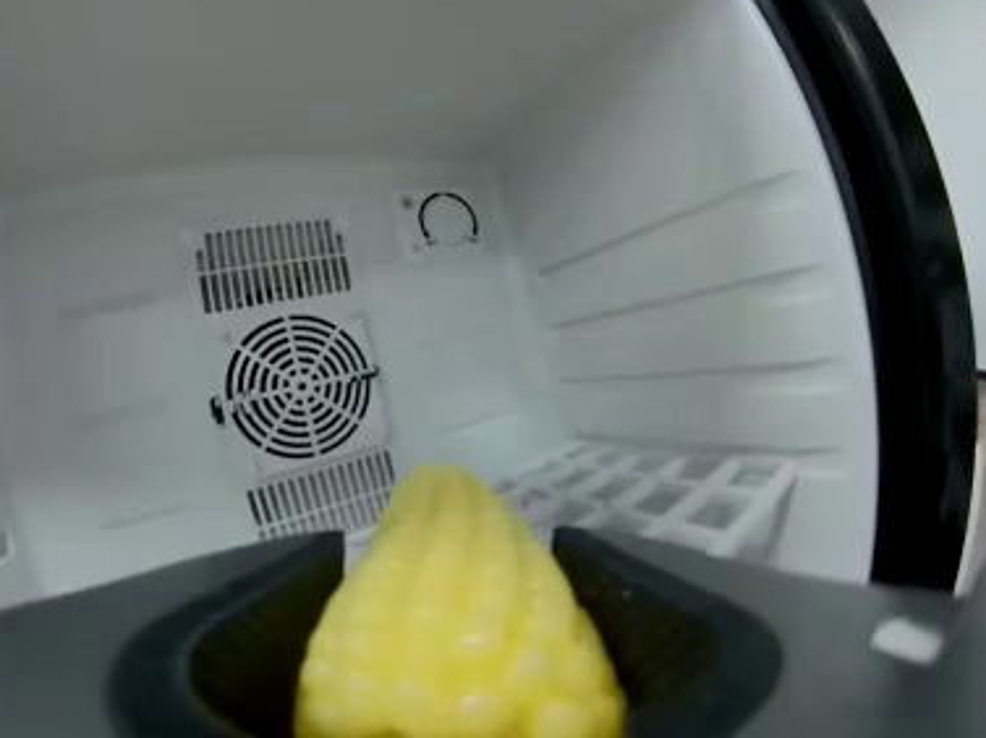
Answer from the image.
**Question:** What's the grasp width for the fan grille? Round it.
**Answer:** Around 3 inches across.

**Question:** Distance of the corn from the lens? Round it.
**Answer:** The camera is 3 inches from the corn.

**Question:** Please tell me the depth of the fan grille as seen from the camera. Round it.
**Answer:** Somewhere near 9 inches.

